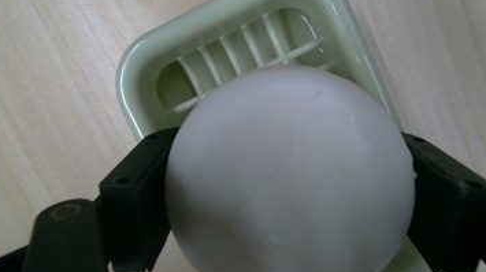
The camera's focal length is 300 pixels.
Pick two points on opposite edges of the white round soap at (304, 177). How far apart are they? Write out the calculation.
True span ~ 6.2 cm
Opposite edges: (167, 177), (414, 177)
Apparent span = 414 - 167 = 247 px
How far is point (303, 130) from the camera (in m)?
0.068
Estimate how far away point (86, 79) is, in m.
0.134
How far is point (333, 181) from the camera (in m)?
0.067
